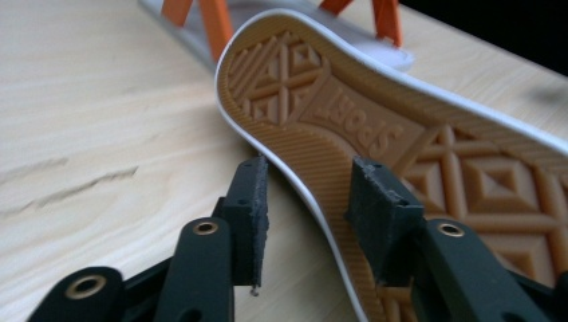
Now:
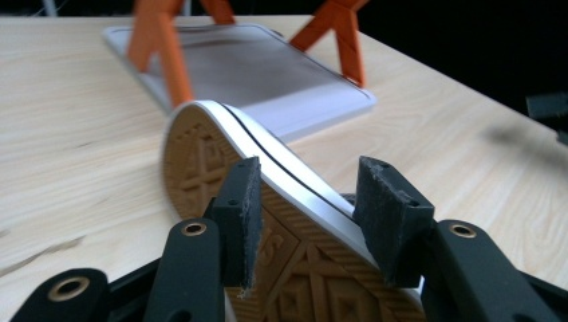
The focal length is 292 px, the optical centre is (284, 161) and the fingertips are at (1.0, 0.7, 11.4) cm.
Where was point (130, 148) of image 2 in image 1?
[174, 93]
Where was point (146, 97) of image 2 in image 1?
[183, 51]
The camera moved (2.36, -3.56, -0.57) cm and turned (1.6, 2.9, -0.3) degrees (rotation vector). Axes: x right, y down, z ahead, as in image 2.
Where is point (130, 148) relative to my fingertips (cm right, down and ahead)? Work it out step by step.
Same point in image 1: (174, 93)
Lens distortion: small
With the camera's turn undone = (174, 93) rotated by (-1.6, -2.9, 0.3) degrees = (158, 100)
Parallax in y = 100 - 148 = -48 px
Pixels from centre = 100 - 161 = -61 px
Depth = (focal length * move down - pixels from centre * move ahead) / parallax = (292 * (-3.56) - (-61) * (-0.57)) / (-48) = (-1039.52 - 34.77) / (-48) = -1074.29 / (-48) = 22.4 cm
Right of the camera = (x - centre x) * depth / focal length = (130 - 284) * 22.4 / 292 = -11.8 cm
Down from the camera = (y - centre y) * depth / focal length = (148 - 161) * 22.4 / 292 = -1.0 cm
Offset = (right, down, depth) - fingertips = (-11.8, -1.0, 22.4) - (1.0, 0.7, 11.4) = (-12.8, -1.7, 11.0) cm
If I closed now, would that point be between the fingertips? no
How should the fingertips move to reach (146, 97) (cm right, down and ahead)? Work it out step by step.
Same point in image 1: (183, 51)
Lens distortion: small
With the camera's turn undone = (183, 51) rotated by (-1.6, -2.9, 0.3) degrees = (168, 58)
Parallax in y = 58 - 97 = -39 px
Pixels from centre = 58 - 161 = -103 px
Depth = (focal length * move down - pixels from centre * move ahead) / parallax = (292 * (-3.56) - (-103) * (-0.57)) / (-39) = (-1039.52 - 58.71) / (-39) = -1098.23 / (-39) = 28.2 cm
Right of the camera = (x - centre x) * depth / focal length = (146 - 284) * 28.2 / 292 = -13.3 cm
Down from the camera = (y - centre y) * depth / focal length = (97 - 161) * 28.2 / 292 = -6.2 cm
Offset = (right, down, depth) - fingertips = (-13.3, -6.2, 28.2) - (1.0, 0.7, 11.4) = (-14.3, -6.9, 16.8) cm
If I closed now, would that point be between the fingertips? no
